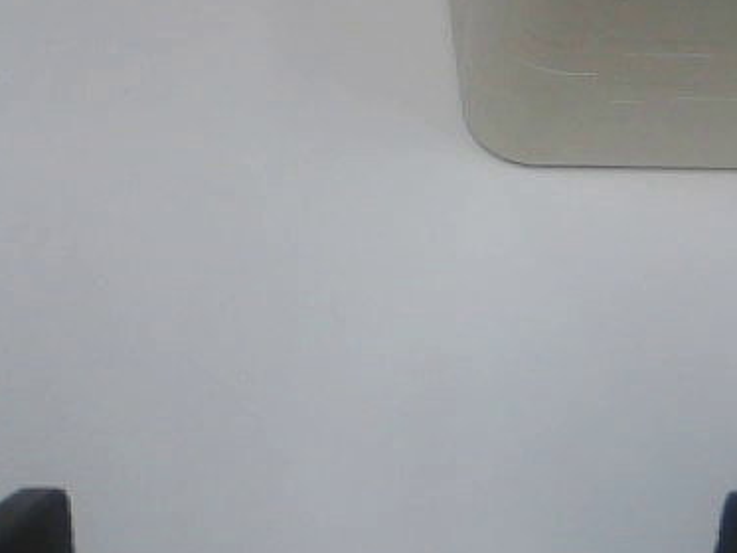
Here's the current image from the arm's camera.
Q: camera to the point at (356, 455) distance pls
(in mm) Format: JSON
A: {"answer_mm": 377}
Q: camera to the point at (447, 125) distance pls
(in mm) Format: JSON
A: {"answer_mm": 476}
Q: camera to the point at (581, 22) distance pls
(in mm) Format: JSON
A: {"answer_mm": 374}
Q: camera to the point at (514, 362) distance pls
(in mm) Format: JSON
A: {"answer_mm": 403}
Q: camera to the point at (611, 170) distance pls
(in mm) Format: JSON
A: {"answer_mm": 463}
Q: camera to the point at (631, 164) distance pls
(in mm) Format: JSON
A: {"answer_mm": 457}
